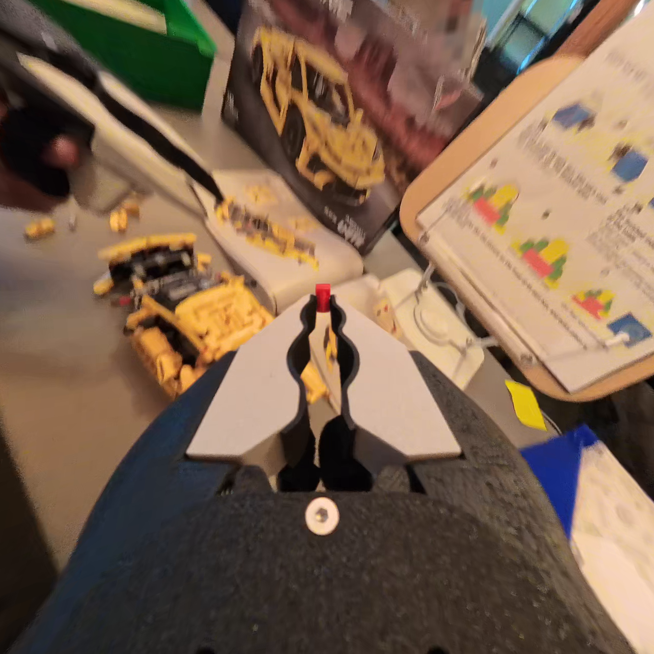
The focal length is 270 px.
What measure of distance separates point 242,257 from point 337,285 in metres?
0.144

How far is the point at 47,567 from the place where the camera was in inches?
6.80

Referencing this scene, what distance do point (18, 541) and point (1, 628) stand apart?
1.57 inches

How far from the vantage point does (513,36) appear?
3116 mm

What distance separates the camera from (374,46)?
0.354m

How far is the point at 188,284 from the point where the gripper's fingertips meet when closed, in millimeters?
199

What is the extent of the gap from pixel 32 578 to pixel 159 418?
0.672ft

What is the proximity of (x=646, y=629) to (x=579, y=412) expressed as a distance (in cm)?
224.6

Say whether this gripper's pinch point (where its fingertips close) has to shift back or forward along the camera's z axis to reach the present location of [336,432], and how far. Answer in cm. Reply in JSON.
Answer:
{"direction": "forward", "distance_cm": 15.3}

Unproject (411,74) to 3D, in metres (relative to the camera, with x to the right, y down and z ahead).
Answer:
(0.107, -0.319, 0.347)

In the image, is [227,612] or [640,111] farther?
[640,111]

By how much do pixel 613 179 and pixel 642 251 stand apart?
8.1 centimetres

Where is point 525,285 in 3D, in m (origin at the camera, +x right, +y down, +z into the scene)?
(0.238, -0.050, 0.329)

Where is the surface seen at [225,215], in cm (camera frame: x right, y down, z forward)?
(-14.9, -16.4, 40.3)

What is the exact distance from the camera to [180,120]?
471 mm

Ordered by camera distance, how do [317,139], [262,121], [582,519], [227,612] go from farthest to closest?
[262,121]
[317,139]
[582,519]
[227,612]

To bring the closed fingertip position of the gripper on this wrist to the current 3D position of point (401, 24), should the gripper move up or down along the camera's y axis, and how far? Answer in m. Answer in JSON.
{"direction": "up", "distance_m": 0.349}

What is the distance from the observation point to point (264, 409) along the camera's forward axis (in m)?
0.075

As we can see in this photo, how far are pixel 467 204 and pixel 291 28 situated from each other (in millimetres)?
361

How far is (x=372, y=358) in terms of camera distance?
93 mm

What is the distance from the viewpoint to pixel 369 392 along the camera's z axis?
0.260ft

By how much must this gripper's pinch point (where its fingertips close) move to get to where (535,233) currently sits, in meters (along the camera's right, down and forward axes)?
(0.245, -0.094, 0.168)

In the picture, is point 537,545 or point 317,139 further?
point 317,139

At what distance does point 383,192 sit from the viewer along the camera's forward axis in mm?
428

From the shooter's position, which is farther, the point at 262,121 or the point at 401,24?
the point at 262,121

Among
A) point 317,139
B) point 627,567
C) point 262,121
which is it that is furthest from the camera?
point 262,121

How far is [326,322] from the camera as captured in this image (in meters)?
0.354
